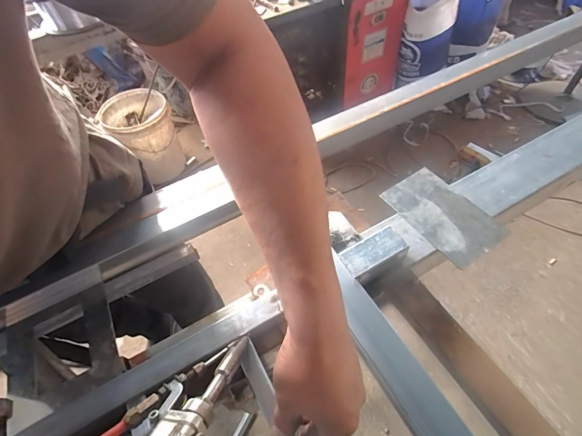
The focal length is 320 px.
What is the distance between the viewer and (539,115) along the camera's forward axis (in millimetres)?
1612

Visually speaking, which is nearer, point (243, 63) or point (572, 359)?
point (243, 63)

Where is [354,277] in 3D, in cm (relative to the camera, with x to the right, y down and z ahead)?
(7.5, 7.1, 38.2)

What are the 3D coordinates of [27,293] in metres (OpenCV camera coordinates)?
(-0.332, 0.095, 0.405)

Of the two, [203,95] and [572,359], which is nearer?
[203,95]

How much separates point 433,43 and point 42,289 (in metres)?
1.603

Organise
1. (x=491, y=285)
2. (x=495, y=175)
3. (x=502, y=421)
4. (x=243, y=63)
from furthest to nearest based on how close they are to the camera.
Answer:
(x=491, y=285) > (x=495, y=175) > (x=502, y=421) > (x=243, y=63)

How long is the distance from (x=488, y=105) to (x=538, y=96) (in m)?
0.254

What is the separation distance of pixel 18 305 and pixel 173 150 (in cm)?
132.8

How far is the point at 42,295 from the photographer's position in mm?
416

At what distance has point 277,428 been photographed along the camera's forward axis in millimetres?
302

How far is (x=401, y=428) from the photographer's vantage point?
0.943 meters

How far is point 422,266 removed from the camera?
49.2cm

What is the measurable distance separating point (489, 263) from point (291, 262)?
4.086 ft

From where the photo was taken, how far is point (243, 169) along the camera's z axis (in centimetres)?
25.0

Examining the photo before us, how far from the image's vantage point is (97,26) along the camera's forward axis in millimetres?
1084

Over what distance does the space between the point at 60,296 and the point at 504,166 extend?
0.680m

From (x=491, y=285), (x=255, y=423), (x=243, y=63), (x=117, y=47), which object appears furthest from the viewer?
(x=117, y=47)

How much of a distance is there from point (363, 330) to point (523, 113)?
5.980 ft

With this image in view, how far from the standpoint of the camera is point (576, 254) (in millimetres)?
1204

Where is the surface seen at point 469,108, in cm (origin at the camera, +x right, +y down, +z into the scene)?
(96.0, -59.0, 173.0)

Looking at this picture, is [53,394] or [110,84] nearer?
[53,394]

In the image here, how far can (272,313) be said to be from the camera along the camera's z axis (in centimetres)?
37.2
